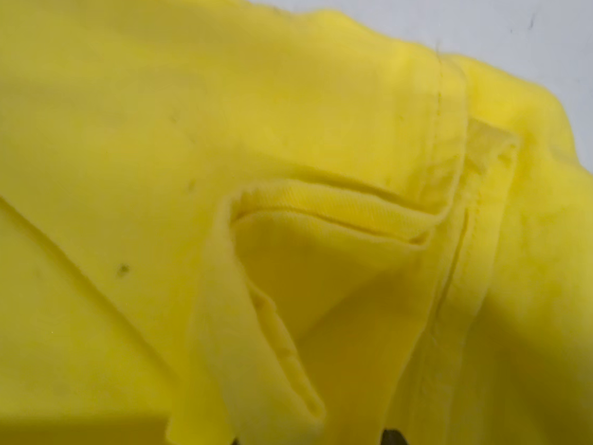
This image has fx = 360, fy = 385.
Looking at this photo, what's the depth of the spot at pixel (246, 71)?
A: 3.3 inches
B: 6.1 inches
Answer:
B
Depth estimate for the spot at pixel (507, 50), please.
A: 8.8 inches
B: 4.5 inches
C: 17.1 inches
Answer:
A
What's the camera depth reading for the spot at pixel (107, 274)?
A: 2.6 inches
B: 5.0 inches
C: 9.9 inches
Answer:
B
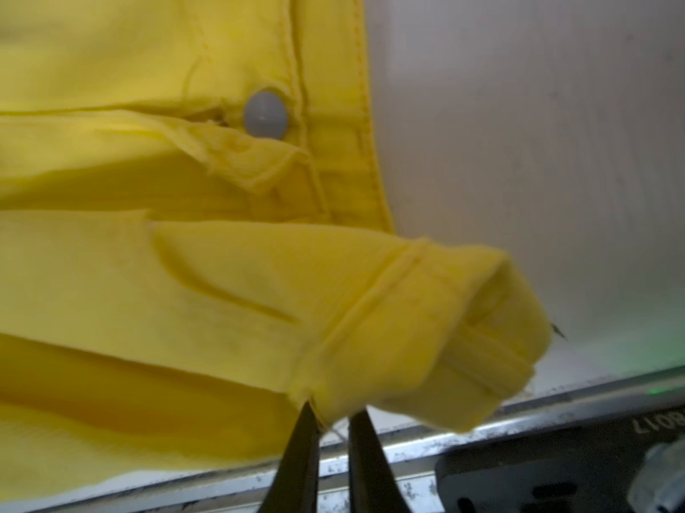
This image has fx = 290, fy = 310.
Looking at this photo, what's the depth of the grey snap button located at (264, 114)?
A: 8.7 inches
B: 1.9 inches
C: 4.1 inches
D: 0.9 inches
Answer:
C
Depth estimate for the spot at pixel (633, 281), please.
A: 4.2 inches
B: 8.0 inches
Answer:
A
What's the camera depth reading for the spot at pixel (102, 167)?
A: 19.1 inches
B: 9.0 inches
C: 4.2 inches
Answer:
C
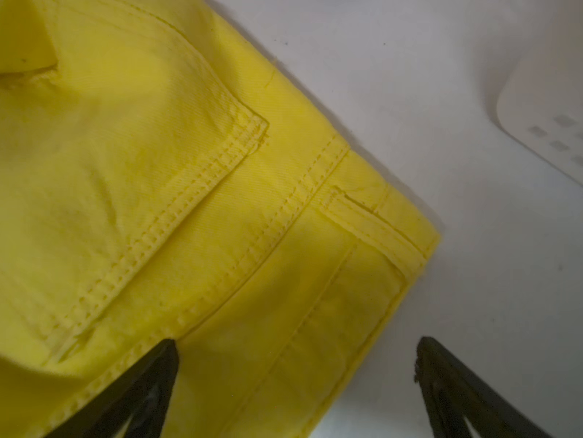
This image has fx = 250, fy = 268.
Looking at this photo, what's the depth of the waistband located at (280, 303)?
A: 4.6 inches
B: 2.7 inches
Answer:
A
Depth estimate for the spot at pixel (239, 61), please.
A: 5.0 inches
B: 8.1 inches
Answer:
A
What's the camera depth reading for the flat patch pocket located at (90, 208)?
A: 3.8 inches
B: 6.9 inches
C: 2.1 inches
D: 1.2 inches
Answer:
A
